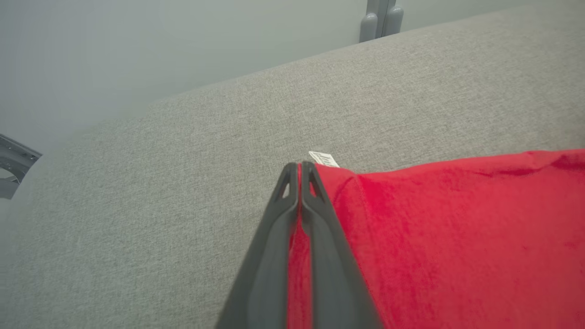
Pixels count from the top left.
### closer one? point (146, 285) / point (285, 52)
point (146, 285)

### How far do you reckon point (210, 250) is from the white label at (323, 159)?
approximately 10.7 centimeters

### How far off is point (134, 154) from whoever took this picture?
approximately 22.0 centimeters

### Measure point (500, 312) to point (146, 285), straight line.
approximately 22.2 centimeters

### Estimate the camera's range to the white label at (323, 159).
approximately 17.9 centimeters

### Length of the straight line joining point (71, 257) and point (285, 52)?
approximately 51.5 centimeters

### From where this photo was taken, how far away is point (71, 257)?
approximately 17.4 centimeters

